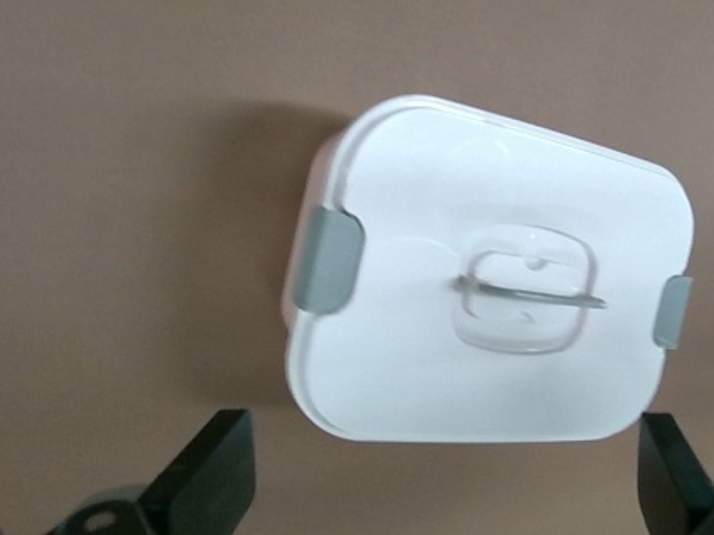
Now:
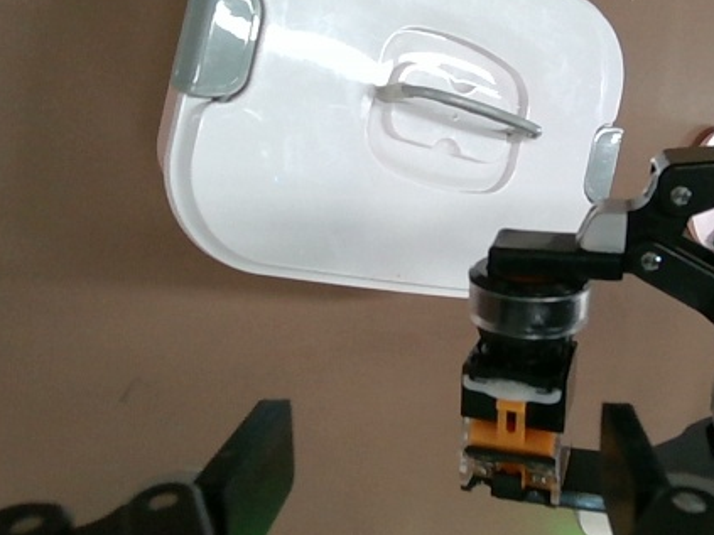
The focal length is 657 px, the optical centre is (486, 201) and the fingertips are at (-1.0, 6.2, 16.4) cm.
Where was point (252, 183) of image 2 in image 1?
[353, 371]
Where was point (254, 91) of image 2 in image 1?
[355, 300]
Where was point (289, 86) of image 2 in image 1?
[384, 291]
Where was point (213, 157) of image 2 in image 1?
[323, 354]
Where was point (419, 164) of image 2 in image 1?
[496, 336]
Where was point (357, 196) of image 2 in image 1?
[440, 370]
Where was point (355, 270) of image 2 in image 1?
[437, 430]
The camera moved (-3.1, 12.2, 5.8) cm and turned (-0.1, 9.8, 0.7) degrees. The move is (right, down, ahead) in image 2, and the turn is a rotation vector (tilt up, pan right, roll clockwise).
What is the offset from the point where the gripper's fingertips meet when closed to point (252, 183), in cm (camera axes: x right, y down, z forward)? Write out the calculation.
Same point in image 1: (353, 371)
Lens distortion: small
With the camera's turn undone = (353, 371) rotated by (0.1, -9.8, -0.7) degrees = (233, 381)
Disparity in y = 381 - 183 = 198 px
Pixels from centre = 381 - 201 = 180 px
Depth = (focal length * move down - pixels from centre * move ahead) / disparity = (657 * 12.2 - 180 * 5.8) / 198 = (8015.4 - 1044) / 198 = 6971.4 / 198 = 35.2 cm
Right of the camera = (x - centre x) * depth / focal length = (252 - 486) * 35.2 / 657 = -12.5 cm
Down from the camera = (y - centre y) * depth / focal length = (183 - 201) * 35.2 / 657 = -1.0 cm
From the fingertips = (right, down, depth) - fingertips = (-12.5, -1.0, 35.2) - (-1.0, 6.2, 16.4) = (-11.5, -7.2, 18.8) cm
Would the fingertips close on that exact spot? no
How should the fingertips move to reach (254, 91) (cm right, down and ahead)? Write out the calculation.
Same point in image 1: (355, 300)
Lens distortion: small
With the camera's turn undone = (355, 300) rotated by (0.1, -9.8, -0.7) degrees = (234, 306)
Disparity in y = 306 - 91 = 215 px
Pixels from centre = 306 - 201 = 105 px
Depth = (focal length * move down - pixels from centre * move ahead) / disparity = (657 * 12.2 - 105 * 5.8) / 215 = (8015.4 - 609) / 215 = 7406.4 / 215 = 34.4 cm
Right of the camera = (x - centre x) * depth / focal length = (254 - 486) * 34.4 / 657 = -12.1 cm
Down from the camera = (y - centre y) * depth / focal length = (91 - 201) * 34.4 / 657 = -5.8 cm
From the fingertips = (right, down, depth) - fingertips = (-12.1, -5.8, 34.4) - (-1.0, 6.2, 16.4) = (-11.1, -12.0, 18.0) cm
Would the fingertips close on that exact spot? no
